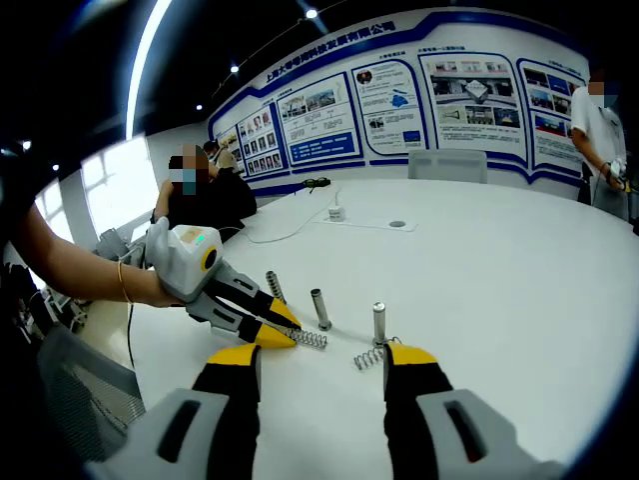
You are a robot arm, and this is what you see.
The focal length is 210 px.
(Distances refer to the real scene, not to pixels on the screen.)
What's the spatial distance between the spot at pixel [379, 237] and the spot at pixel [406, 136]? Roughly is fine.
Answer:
~1886mm.
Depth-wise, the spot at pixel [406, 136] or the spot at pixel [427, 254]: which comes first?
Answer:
The spot at pixel [427, 254].
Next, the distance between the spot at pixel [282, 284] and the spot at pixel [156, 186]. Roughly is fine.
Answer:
~4720mm.
